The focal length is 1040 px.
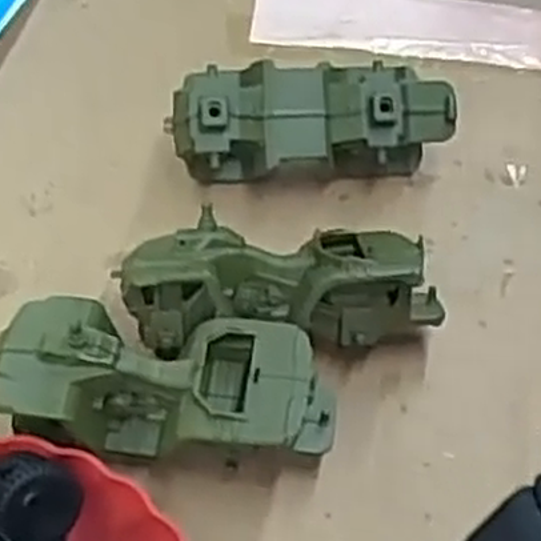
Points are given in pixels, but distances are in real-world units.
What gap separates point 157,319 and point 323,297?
0.319 feet

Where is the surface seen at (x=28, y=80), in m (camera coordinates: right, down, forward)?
(-0.188, -0.148, 0.799)

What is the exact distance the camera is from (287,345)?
1.887ft

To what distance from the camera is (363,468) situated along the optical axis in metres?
0.593

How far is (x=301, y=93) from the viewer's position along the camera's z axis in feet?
2.322

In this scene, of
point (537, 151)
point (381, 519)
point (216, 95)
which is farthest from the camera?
point (537, 151)

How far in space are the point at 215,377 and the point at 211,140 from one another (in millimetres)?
180

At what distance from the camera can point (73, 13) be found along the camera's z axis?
895 mm

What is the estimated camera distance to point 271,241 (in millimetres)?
748

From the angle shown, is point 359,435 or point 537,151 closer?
point 359,435

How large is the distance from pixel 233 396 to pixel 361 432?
8.0 cm

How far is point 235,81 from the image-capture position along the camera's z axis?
71.4cm

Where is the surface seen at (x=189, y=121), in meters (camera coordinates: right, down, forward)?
(-0.054, -0.100, 0.695)

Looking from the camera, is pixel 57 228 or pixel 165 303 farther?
pixel 57 228

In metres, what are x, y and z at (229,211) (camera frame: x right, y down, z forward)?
(-0.029, -0.042, 0.744)

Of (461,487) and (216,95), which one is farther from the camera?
(216,95)

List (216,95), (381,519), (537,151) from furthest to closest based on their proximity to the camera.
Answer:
1. (537,151)
2. (216,95)
3. (381,519)

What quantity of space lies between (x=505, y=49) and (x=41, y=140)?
385 mm

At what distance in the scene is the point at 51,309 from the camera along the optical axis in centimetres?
57.9

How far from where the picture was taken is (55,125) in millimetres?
759

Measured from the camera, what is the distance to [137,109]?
770 millimetres

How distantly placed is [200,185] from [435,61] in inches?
9.08

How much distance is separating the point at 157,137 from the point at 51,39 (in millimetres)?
166
